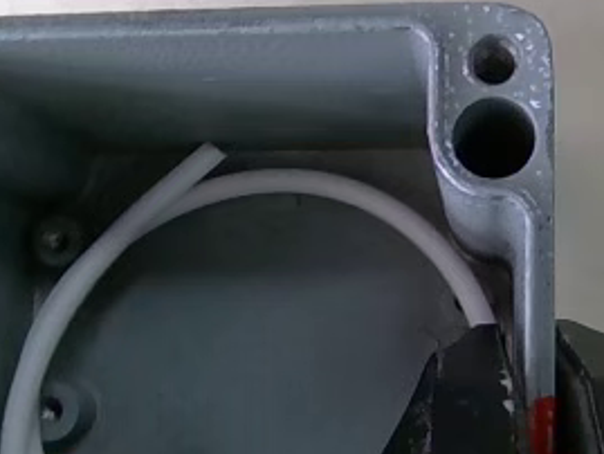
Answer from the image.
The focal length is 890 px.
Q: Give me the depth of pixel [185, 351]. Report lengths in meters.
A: It's about 0.119 m away.
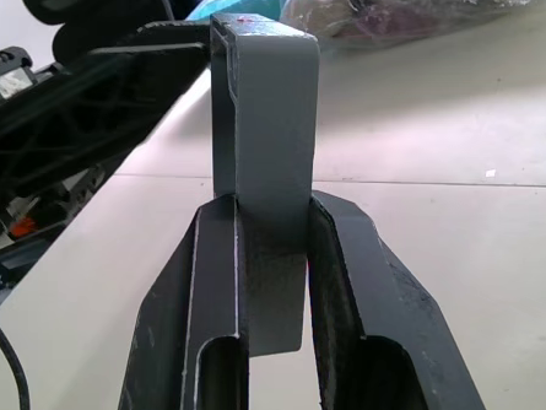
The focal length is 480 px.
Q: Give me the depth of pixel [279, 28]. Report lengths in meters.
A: It's about 0.099 m away.
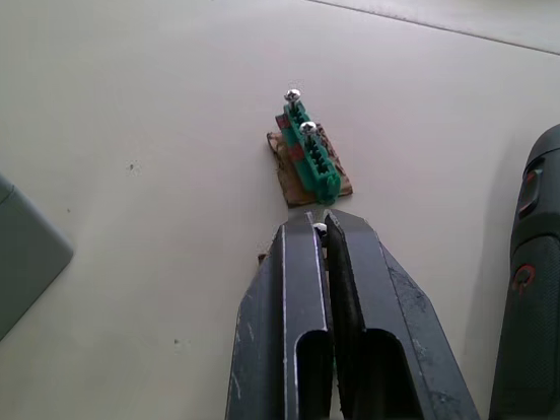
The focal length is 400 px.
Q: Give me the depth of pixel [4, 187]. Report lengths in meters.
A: It's about 0.112 m away.
